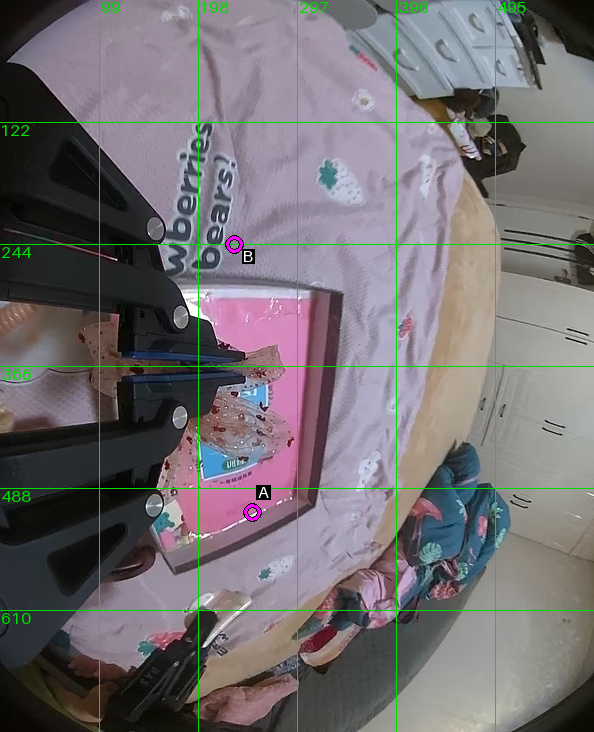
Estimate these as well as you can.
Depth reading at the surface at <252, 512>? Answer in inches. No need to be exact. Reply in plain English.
The surface at <252, 512> sits about 13 inches away.

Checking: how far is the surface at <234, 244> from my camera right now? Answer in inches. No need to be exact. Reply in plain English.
Close to 9 inches.

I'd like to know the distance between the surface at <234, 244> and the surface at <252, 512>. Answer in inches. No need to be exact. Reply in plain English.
About 13 inches apart.

